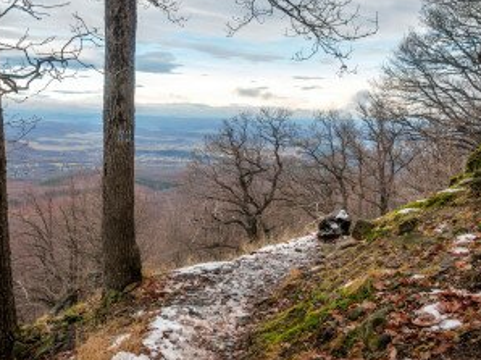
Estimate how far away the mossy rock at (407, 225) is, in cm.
730.1
